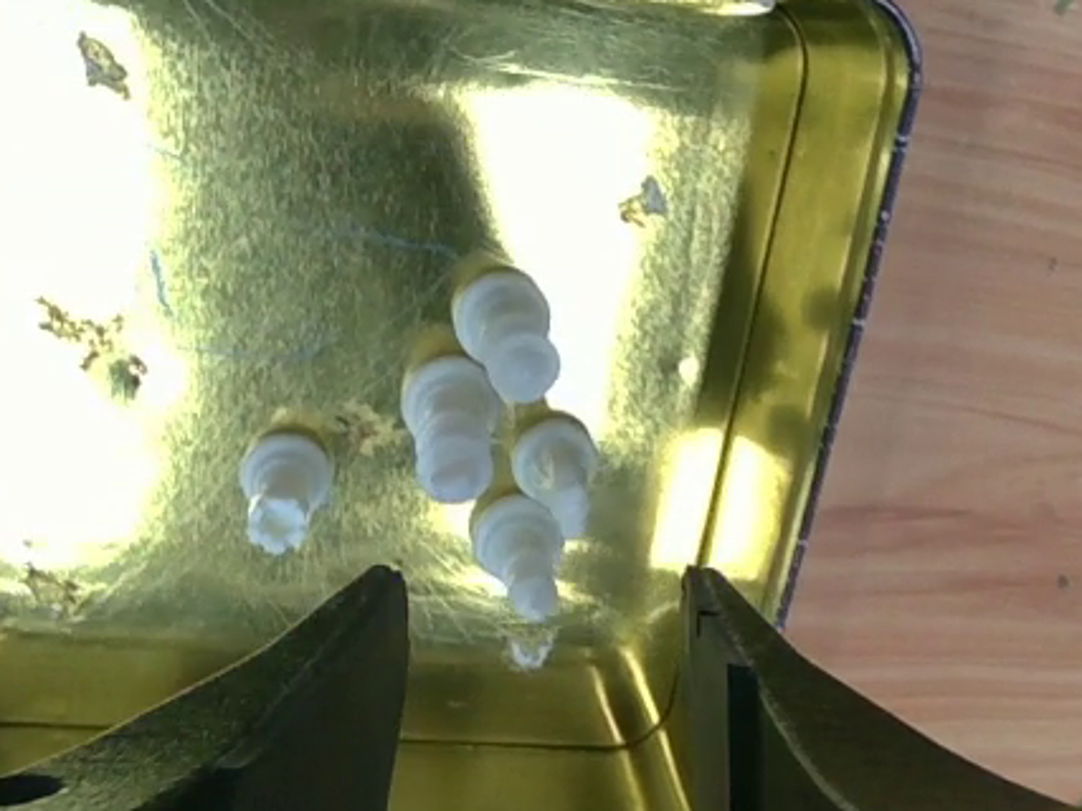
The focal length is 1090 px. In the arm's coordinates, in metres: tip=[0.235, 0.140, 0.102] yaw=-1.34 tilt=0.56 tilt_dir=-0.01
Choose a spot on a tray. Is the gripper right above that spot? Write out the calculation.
Tray: at (143, 107)
Going straight down, the gripper lands at: (501, 440)
Gap right in the picture: about -0.063 m
Gap up in the picture: about 0.063 m
Picture right, in the arm's axes = (cos(yaw), sin(yaw)) = (cos(-1.34), sin(-1.34)) = (0.229, -0.973)
Picture up, in the arm's axes = (-sin(yaw), cos(yaw)) = (0.973, 0.229)
Move = gap right * picture right + gap up * picture up = -0.063 * (0.229, -0.973) + 0.063 * (0.973, 0.229) = (0.047, 0.076) m
Target = tip + move = (0.235, 0.140) + (0.047, 0.076) = (0.282, 0.216) m
Distance to move = sqrt(0.047^2 + 0.076^2) = 0.089 m
Lined up (within 0.02 m)? 0.089 >= 0.02, so no
